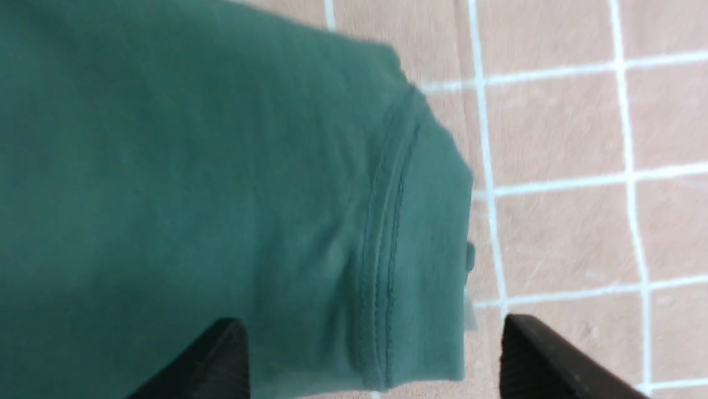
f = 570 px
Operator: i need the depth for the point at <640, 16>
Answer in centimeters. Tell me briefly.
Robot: 20.4 cm.
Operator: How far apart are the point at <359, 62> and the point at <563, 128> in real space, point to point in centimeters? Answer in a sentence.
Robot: It's about 7.8 cm.
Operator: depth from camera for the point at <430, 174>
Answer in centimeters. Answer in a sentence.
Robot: It's 19.6 cm away.
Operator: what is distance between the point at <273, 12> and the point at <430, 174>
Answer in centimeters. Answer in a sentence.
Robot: I'd say 8.0 cm.
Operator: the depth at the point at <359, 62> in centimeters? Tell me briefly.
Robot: 19.3 cm or so.
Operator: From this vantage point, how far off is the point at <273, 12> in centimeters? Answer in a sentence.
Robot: Its depth is about 20.5 cm.
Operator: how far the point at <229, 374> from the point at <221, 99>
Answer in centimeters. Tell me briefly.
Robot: Around 11.1 cm, point to point.
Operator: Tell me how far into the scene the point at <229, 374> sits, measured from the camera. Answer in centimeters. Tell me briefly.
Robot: Somewhere near 10.2 cm.
